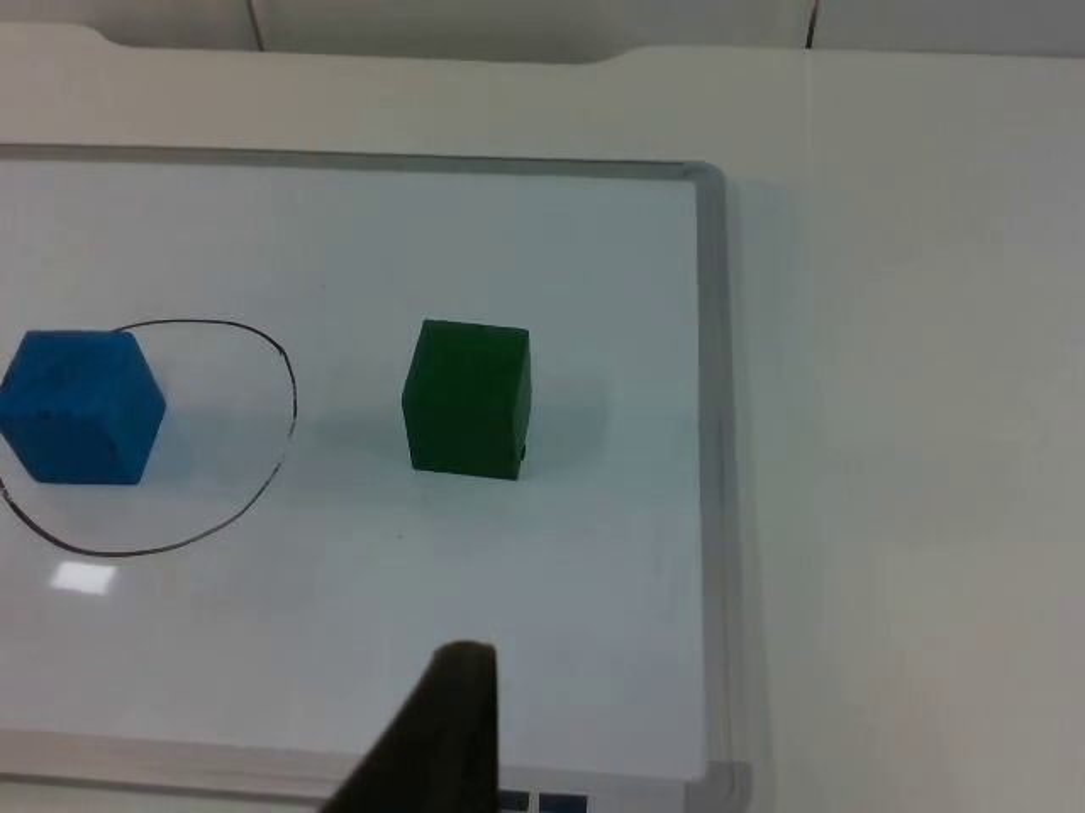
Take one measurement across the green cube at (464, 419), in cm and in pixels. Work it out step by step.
Real size: about 6.8 cm
Edge pixels: (459, 473), (474, 325)
Apparent size = sqrt((474 - 459)^2 + (473 - 325)^2) = 149 px
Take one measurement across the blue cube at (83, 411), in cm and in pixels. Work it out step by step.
Real size: about 6.9 cm
Edge pixels: (83, 331), (83, 483)
Apparent size = 483 - 331 = 152 px
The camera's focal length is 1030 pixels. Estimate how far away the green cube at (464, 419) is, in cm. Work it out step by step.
Depth = focal length * real size / apparent size = 1030 * 6.8 / 149 = 47.0 cm
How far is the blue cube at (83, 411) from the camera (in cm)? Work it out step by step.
Depth = focal length * real size / apparent size = 1030 * 6.9 / 152 = 46.8 cm
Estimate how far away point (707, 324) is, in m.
0.533
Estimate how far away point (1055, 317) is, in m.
0.530
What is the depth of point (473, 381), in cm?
44.3
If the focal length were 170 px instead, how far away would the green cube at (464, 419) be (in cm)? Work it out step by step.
Depth = focal length * real size / apparent size = 170 * 6.8 / 149 = 7.8 cm
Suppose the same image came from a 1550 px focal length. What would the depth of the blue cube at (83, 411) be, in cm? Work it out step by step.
Depth = focal length * real size / apparent size = 1550 * 6.9 / 152 = 70.4 cm
